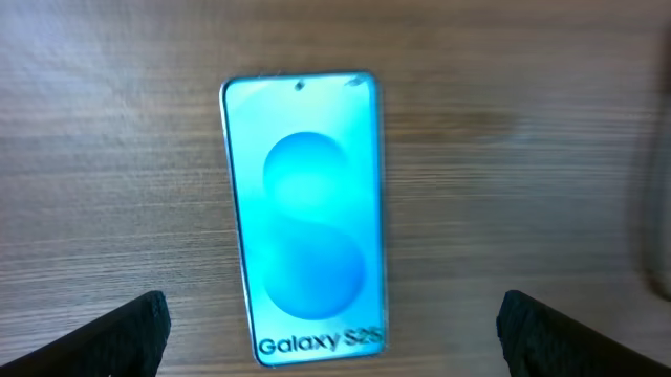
Q: How big is the sideways gap from the hand to the phone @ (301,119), and which way? Answer in a sentence.
A: That's 16 millimetres left.
Q: For the hand to aim right at the phone, up or down according to its camera? Answer in a sentence.
A: It's up.
Q: What is the depth gap between the gripper fingertips and the phone, along the approach direction only? Answer in a sentence.
A: That'd be 88 millimetres.
